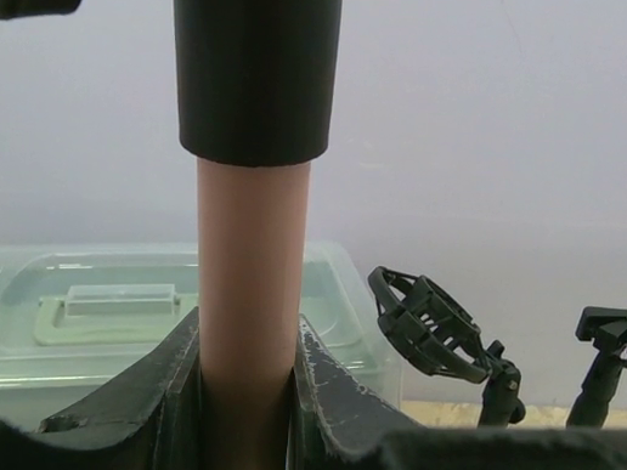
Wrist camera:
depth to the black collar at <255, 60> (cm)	7.5
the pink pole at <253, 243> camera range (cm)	8.9
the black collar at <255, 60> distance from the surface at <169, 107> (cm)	43.3
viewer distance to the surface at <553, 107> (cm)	49.5
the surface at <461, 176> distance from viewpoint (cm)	52.0
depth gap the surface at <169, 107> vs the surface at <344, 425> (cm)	40.8
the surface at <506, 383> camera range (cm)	38.4
